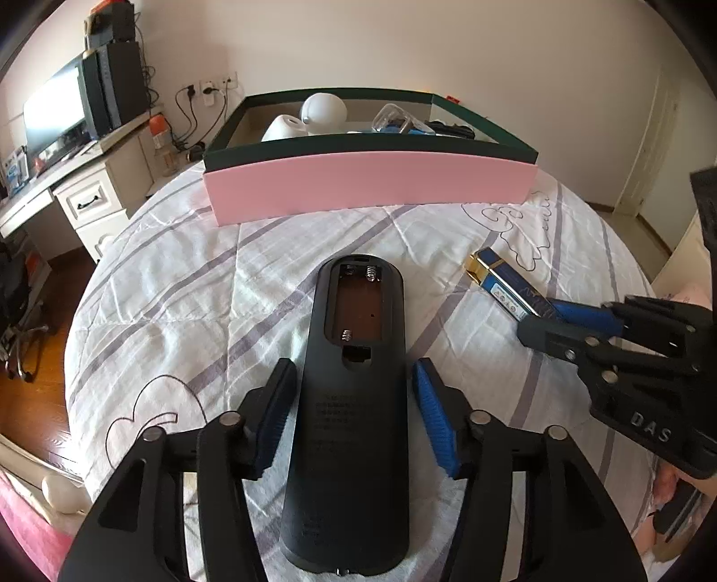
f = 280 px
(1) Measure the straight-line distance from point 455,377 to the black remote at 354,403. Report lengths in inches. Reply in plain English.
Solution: The 3D distance between point 455,377 and the black remote at 354,403 comes to 2.0 inches.
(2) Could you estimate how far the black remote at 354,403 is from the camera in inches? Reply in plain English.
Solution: The black remote at 354,403 is at a depth of 3.6 inches.
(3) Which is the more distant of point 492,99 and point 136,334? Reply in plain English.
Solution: Of point 492,99 and point 136,334, the one sitting further away is point 492,99.
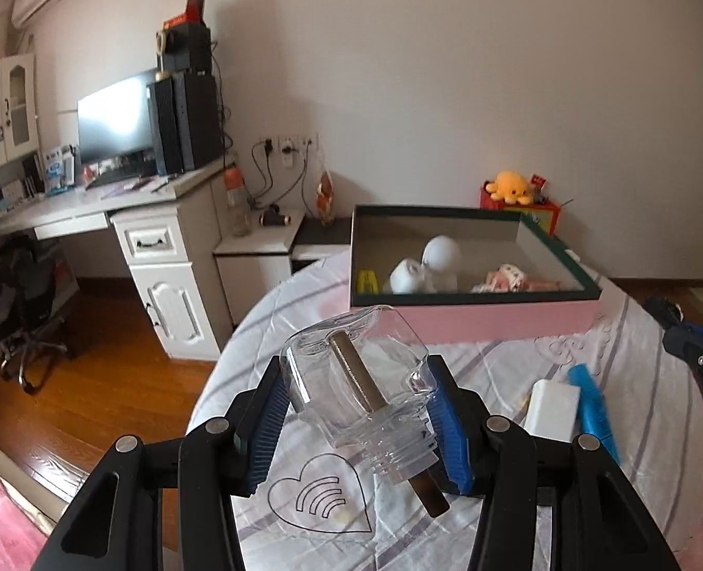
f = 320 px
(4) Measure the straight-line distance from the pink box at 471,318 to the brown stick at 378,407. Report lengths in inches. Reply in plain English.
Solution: The 3D distance between the pink box at 471,318 and the brown stick at 378,407 comes to 8.4 inches.
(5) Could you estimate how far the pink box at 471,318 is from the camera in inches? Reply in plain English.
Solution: The pink box at 471,318 is at a depth of 11.3 inches.
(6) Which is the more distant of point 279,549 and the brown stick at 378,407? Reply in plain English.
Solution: Of point 279,549 and the brown stick at 378,407, the one sitting further away is point 279,549.
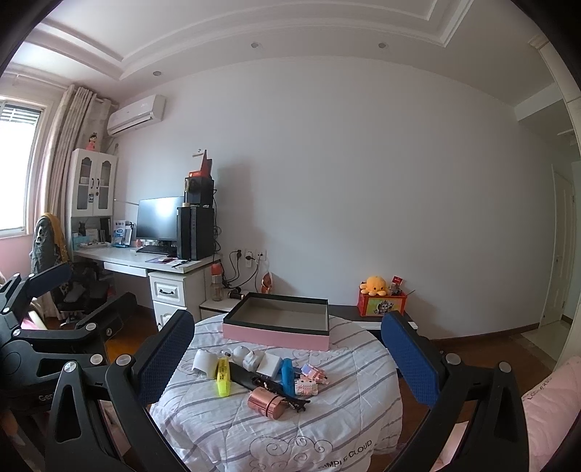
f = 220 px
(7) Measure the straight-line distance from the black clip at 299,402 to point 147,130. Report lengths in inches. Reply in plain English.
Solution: The 3D distance between the black clip at 299,402 and point 147,130 comes to 100.8 inches.
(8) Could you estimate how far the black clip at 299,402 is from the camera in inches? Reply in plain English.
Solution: The black clip at 299,402 is at a depth of 12.6 inches.
